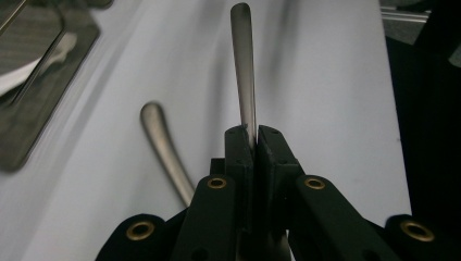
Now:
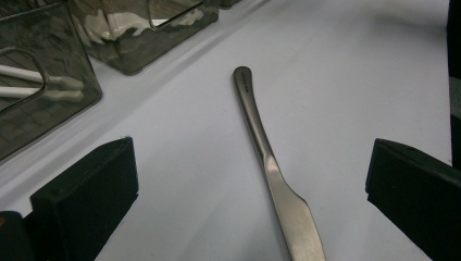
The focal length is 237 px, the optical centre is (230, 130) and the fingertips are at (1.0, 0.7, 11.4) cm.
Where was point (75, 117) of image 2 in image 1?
out of view
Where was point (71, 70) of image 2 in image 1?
out of view
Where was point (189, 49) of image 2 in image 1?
[79, 95]
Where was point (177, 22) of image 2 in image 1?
[48, 64]
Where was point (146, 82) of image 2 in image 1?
[38, 175]
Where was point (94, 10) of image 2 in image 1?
out of view
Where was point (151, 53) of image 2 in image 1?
[30, 128]
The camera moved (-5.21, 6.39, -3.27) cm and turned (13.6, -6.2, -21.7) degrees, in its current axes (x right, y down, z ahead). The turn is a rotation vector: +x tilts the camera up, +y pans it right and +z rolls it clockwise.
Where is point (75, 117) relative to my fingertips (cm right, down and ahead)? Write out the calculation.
In image 1: out of view, so can't triangulate
Depth ≈ 18.2 cm
Right of the camera = (x - centre x) * depth / focal length = (75 - 230) * 18.2 / 237 = -11.9 cm
Down from the camera = (y - centre y) * depth / focal length = (117 - 130) * 18.2 / 237 = -1.0 cm
From the fingertips = (right, down, depth) - fingertips = (-11.9, -1.0, 18.2) - (1.0, 0.7, 11.4) = (-12.9, -1.7, 6.8) cm
Between the fingers? no
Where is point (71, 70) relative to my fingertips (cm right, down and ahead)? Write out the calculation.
In image 1: out of view, so can't triangulate
Depth ≈ 16.4 cm
Right of the camera ≈ -11.2 cm
Down from the camera ≈ -4.2 cm
From the fingertips = (right, down, depth) - fingertips = (-11.2, -4.2, 16.4) - (1.0, 0.7, 11.4) = (-12.2, -4.9, 5.0) cm
Between the fingers? no
